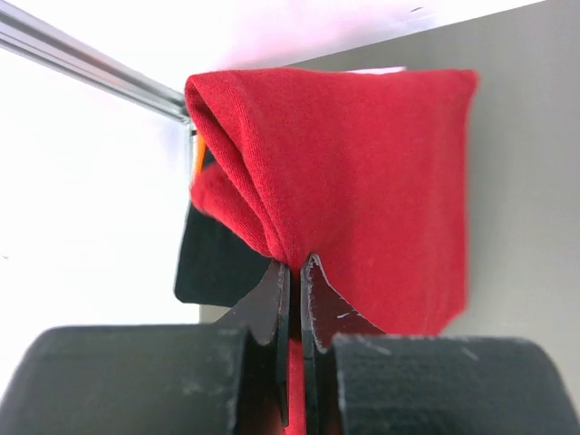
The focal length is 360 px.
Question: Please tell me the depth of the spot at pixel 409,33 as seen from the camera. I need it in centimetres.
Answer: Around 37 cm.

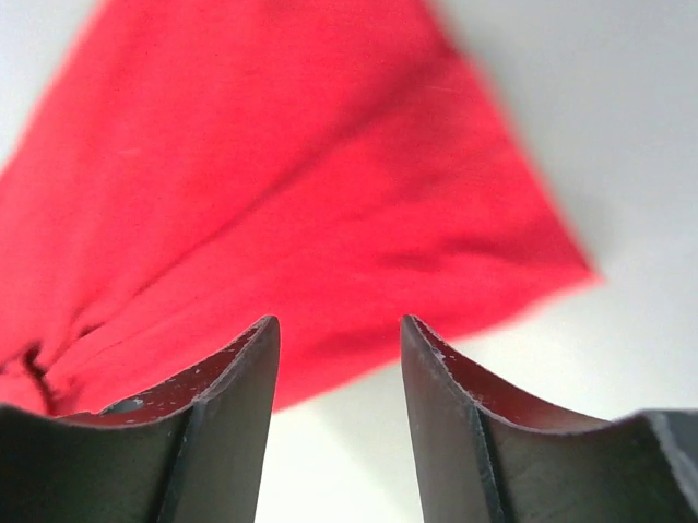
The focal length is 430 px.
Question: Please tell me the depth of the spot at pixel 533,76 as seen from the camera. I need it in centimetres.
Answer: Around 16 cm.

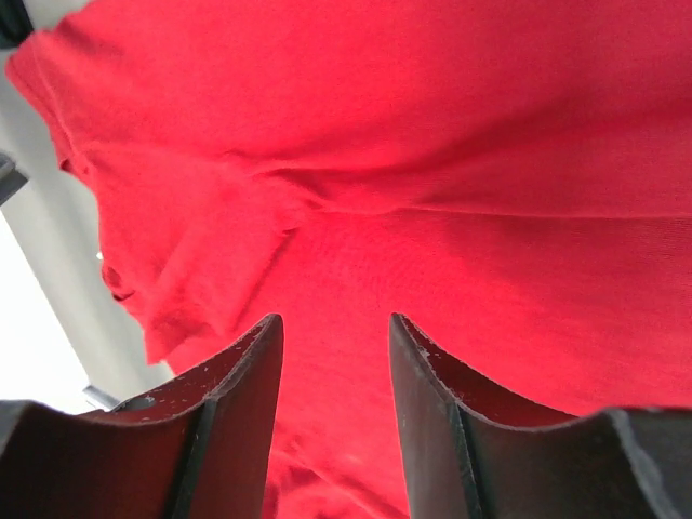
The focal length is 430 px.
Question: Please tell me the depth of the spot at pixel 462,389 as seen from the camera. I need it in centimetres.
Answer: Around 8 cm.

